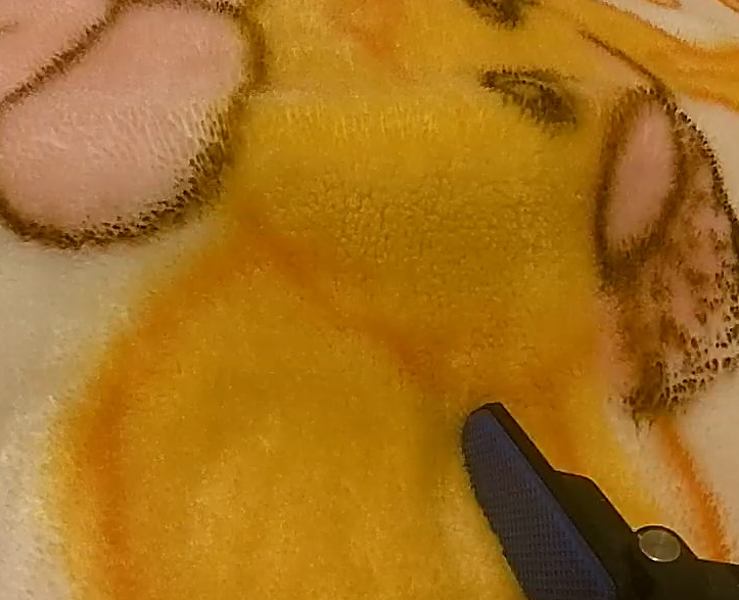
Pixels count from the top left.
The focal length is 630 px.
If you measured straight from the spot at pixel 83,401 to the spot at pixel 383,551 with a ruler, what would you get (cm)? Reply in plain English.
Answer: The real-world distance between the spot at pixel 83,401 and the spot at pixel 383,551 is approximately 5.7cm.
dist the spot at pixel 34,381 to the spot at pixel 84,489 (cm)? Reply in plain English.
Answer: The spot at pixel 84,489 lies at a distance from the spot at pixel 34,381 of about 2.2cm.
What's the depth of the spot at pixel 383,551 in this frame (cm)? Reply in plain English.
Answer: The estimated depth of the spot at pixel 383,551 from the camera is 9.9cm.
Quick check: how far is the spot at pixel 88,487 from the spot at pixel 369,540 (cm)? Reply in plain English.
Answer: A straight line from the spot at pixel 88,487 to the spot at pixel 369,540 would be 4.7cm long.
